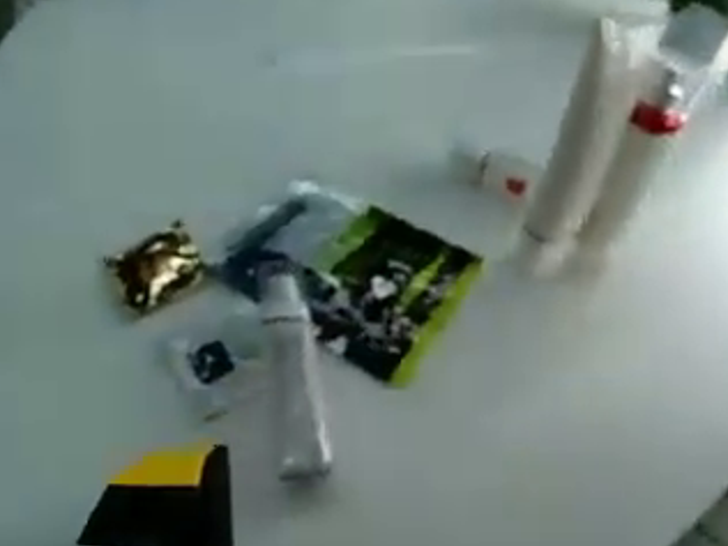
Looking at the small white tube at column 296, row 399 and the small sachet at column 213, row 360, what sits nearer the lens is the small white tube.
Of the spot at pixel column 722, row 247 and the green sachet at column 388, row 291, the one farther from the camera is the spot at pixel column 722, row 247.
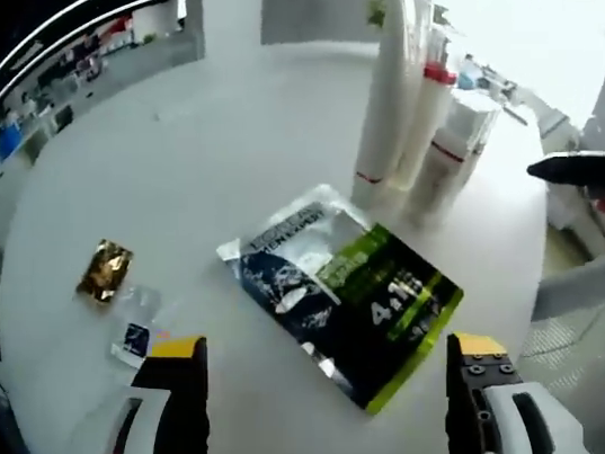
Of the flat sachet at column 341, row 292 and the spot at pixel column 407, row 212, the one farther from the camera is the spot at pixel column 407, row 212.
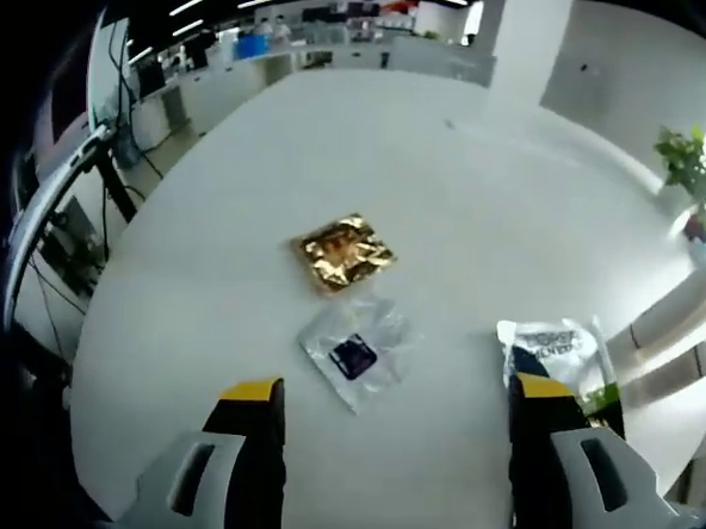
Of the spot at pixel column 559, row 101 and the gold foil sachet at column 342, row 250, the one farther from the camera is the spot at pixel column 559, row 101.
